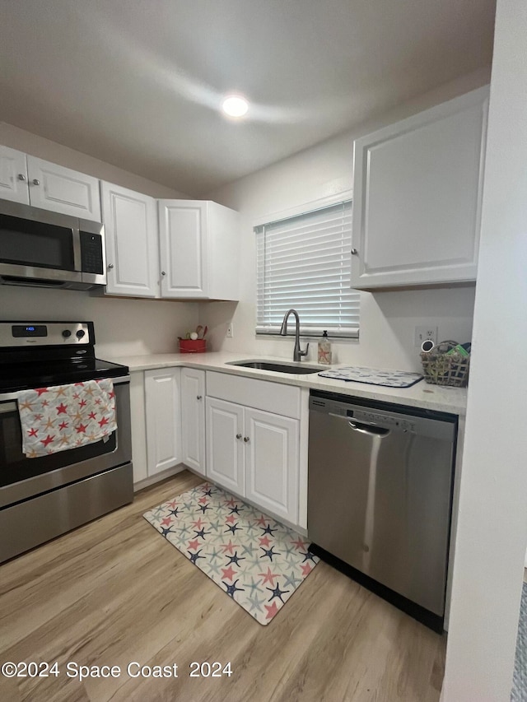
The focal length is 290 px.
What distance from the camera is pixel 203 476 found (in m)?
2.16

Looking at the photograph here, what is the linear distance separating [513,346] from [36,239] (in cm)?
216

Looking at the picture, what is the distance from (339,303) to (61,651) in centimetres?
211

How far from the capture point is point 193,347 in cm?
270

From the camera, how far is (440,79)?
1.46 m

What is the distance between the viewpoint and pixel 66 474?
1.63 metres

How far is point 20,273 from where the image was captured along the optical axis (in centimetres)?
156

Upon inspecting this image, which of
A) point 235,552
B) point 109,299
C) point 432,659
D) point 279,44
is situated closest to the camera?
point 432,659

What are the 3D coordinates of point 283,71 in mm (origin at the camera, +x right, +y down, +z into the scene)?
(97, -1343, 1405)

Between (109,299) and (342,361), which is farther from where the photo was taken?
(109,299)

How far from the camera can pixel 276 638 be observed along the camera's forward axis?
1.12 m

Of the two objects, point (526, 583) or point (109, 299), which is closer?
point (526, 583)

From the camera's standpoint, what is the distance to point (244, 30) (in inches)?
47.7

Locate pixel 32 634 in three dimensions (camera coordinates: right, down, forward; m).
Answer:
(-0.89, 1.09, 1.12)

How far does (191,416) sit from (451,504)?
161cm

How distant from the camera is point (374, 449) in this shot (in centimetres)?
123

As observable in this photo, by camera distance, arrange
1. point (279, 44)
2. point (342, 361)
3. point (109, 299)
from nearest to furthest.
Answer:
1. point (279, 44)
2. point (342, 361)
3. point (109, 299)

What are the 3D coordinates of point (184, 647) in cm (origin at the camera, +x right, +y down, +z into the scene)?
(-29, 110, 108)

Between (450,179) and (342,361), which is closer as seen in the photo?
(450,179)

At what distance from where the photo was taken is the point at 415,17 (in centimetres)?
115

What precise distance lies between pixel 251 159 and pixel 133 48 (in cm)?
103

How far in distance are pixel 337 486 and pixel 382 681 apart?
24.2 inches

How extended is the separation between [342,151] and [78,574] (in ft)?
9.10
